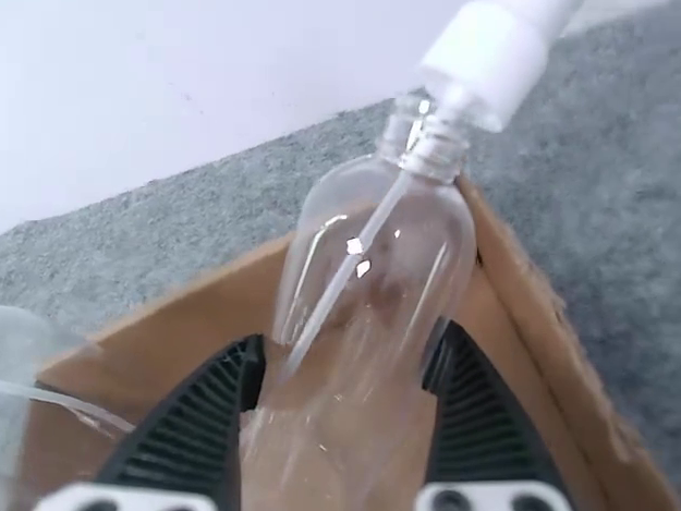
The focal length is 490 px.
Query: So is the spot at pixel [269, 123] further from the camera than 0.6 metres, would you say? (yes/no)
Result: no
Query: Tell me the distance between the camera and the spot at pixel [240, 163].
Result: 0.326 metres
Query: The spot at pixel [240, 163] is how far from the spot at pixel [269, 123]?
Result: 0.039 metres
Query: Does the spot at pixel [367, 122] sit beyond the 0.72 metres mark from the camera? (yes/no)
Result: no
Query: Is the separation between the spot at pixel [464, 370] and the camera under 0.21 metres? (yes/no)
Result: yes
